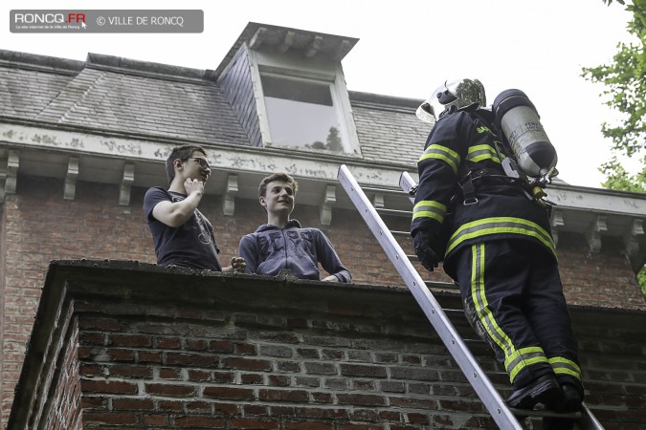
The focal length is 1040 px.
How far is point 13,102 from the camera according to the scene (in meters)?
11.9

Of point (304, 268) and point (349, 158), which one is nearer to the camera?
point (304, 268)

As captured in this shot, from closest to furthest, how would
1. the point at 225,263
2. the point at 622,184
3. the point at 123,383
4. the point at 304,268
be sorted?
the point at 123,383 < the point at 304,268 < the point at 225,263 < the point at 622,184

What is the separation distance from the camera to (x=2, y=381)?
9.20m

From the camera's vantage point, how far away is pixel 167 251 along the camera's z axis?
19.6 feet

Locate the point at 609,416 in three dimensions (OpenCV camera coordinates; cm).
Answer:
(165, 116, 596)

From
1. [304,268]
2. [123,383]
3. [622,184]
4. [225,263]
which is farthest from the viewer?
[622,184]

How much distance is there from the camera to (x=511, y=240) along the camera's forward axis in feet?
17.3

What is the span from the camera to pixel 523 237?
5281mm

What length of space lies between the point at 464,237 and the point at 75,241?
5973mm

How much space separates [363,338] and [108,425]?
153 centimetres

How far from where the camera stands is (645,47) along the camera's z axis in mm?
12328

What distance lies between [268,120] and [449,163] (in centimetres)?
687

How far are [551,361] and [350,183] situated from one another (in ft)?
6.67

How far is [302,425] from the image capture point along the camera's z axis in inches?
207

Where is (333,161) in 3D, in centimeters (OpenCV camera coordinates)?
(12, -58, 1133)

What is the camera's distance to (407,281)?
563 centimetres

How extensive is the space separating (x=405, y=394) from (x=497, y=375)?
60 cm

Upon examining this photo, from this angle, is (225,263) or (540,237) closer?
(540,237)

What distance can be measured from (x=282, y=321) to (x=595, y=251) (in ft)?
24.8

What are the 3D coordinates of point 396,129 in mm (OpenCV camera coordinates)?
(982, -1141, 13789)

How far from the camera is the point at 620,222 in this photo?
40.5ft

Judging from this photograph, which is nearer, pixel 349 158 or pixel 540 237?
pixel 540 237
